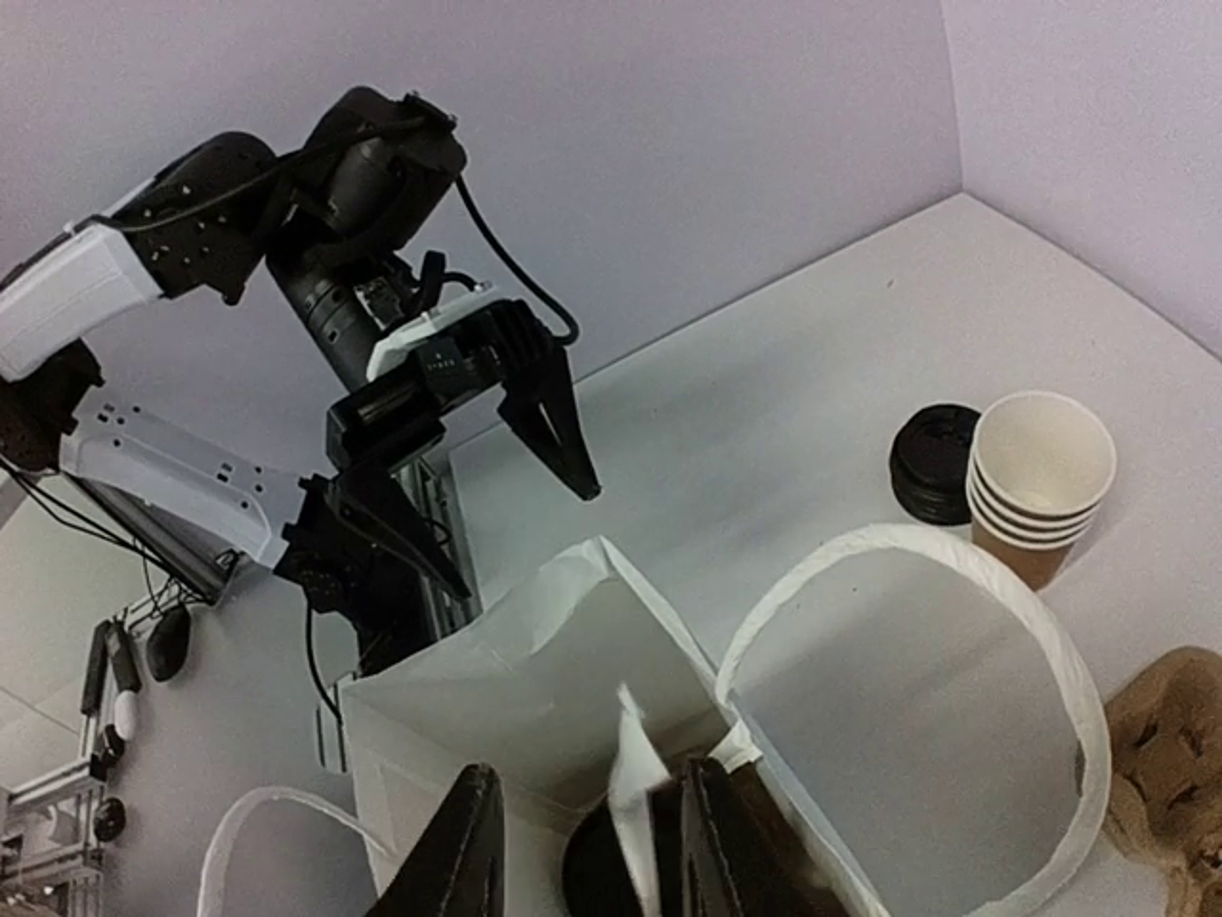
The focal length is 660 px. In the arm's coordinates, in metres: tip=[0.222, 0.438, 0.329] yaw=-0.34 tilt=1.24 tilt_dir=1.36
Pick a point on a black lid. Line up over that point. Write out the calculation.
Black lid: at (930, 447)
Spot straight below the gripper: (796, 901)
Offset right in the picture ≈ 0.159 m
Offset up in the picture ≈ 0.283 m
Picture right, in the arm's axes = (cos(yaw), sin(yaw)) = (cos(-0.34), sin(-0.34)) = (0.943, -0.333)
Picture up, in the arm's axes = (-sin(yaw), cos(yaw)) = (0.333, 0.943)
Move = offset right × picture right + offset up × picture up = 0.159 × (0.943, -0.333) + 0.283 × (0.333, 0.943) = (0.244, 0.214) m
New position = tip + move = (0.222, 0.438) + (0.244, 0.214) = (0.466, 0.652) m
Length of the move = √(0.244² + 0.214²) = 0.325 m
Lined up before moving (within 0.02 m)? 0.325 ≥ 0.02, so no
